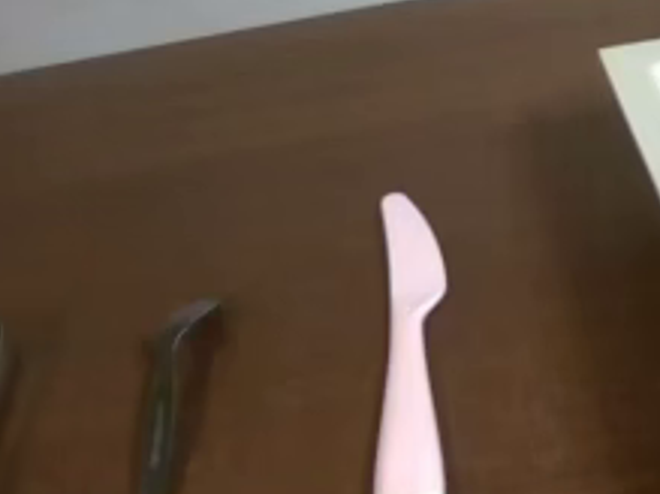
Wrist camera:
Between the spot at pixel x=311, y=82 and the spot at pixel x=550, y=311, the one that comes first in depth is the spot at pixel x=550, y=311.
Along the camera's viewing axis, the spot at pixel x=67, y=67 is 62.6 cm out.
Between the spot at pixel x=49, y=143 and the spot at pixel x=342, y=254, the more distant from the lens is the spot at pixel x=49, y=143.
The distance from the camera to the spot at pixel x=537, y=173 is 42.4 cm.
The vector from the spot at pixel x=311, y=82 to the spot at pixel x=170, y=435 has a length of 25.2 cm.
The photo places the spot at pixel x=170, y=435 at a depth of 34.7 cm.
